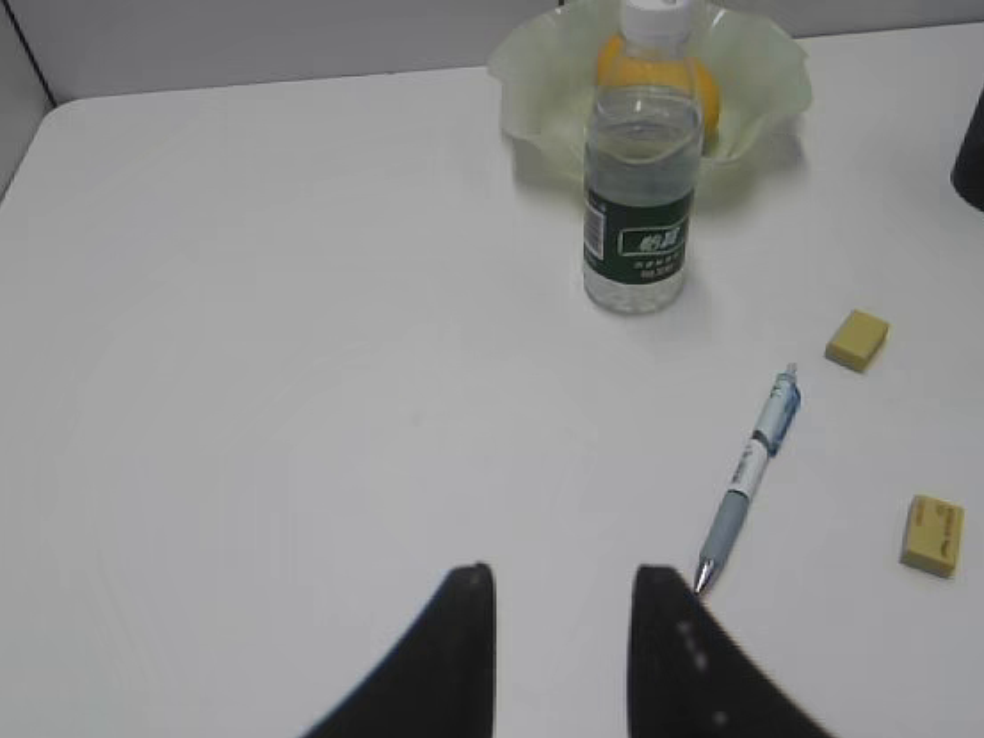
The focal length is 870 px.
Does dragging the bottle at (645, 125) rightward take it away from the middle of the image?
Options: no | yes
yes
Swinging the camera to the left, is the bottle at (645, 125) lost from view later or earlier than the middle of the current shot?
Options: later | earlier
earlier
